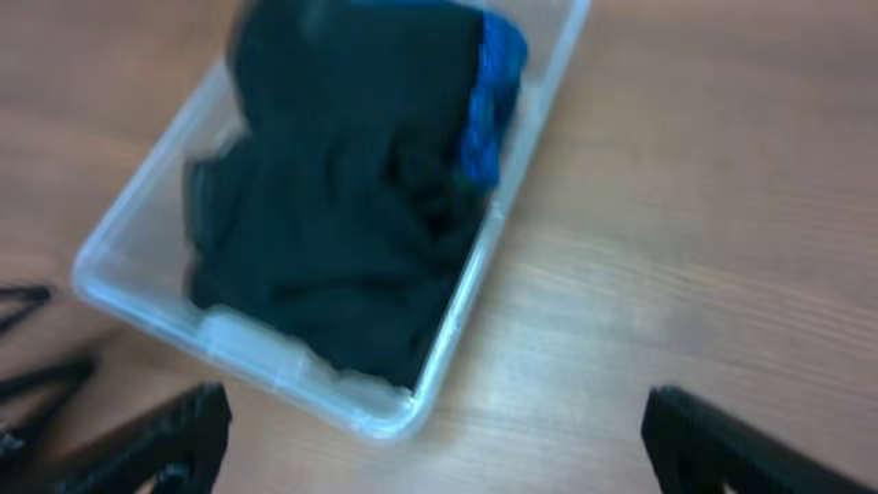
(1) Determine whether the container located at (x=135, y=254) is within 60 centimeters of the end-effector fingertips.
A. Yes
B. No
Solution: A.
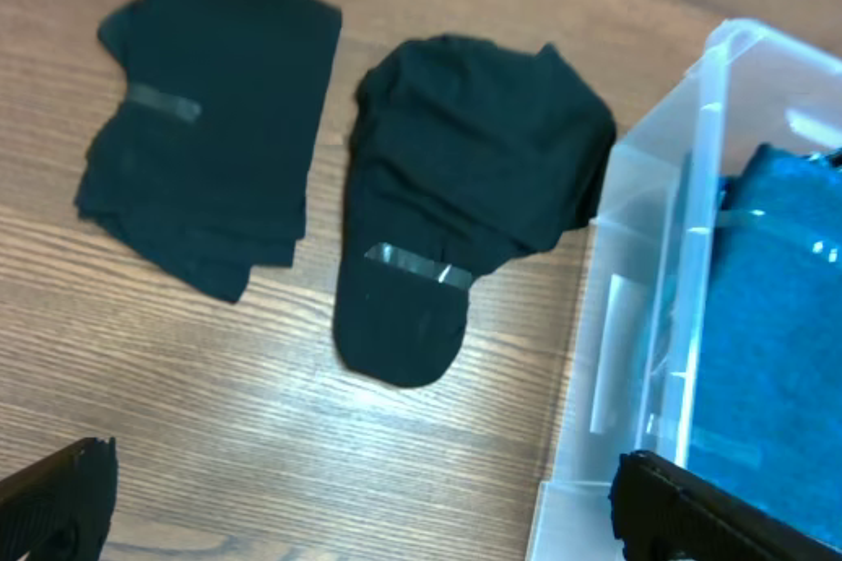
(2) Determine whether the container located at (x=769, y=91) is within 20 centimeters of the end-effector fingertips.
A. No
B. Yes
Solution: A.
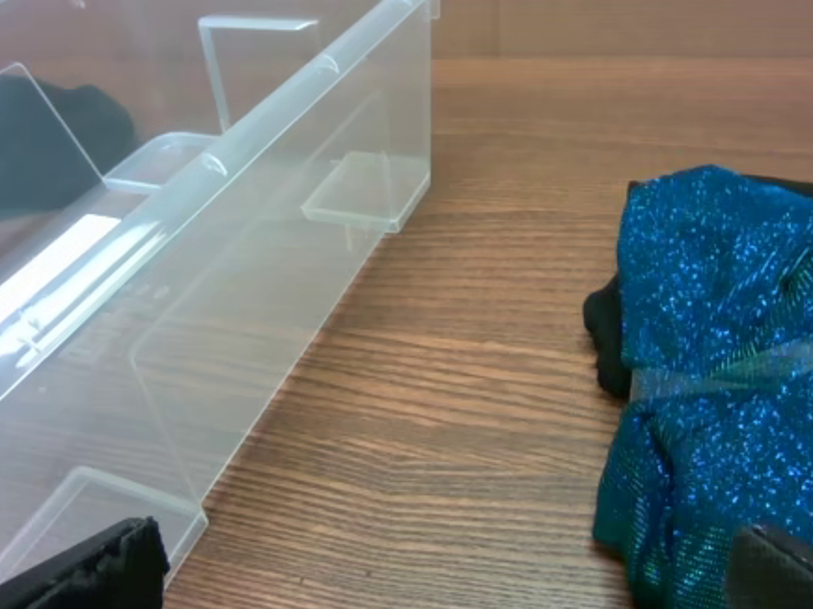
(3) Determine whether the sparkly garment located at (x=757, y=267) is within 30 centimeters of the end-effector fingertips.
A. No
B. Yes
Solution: B.
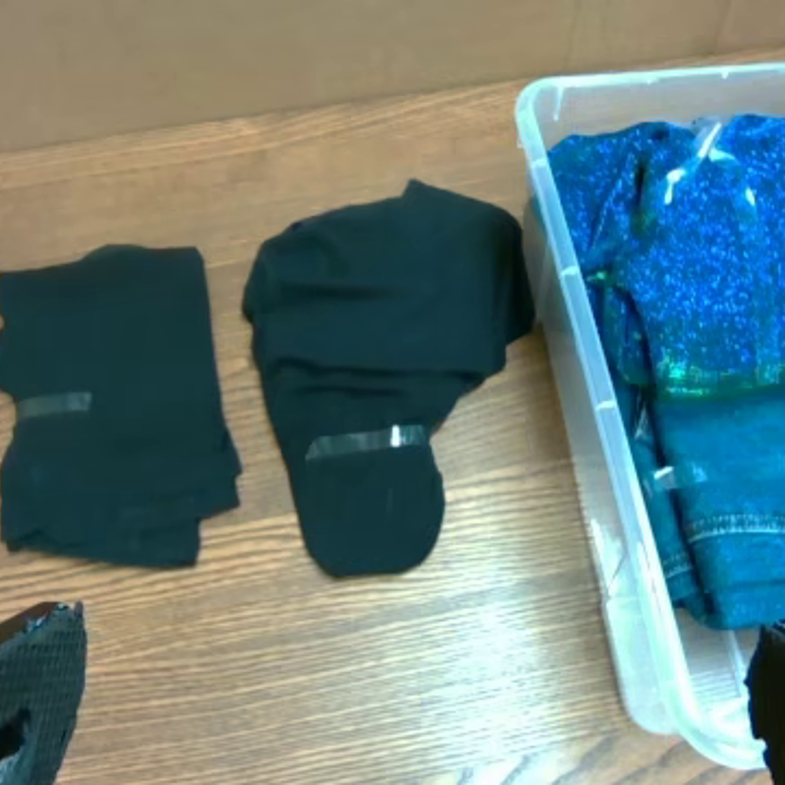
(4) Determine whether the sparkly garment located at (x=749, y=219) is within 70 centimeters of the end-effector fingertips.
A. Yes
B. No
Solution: A.
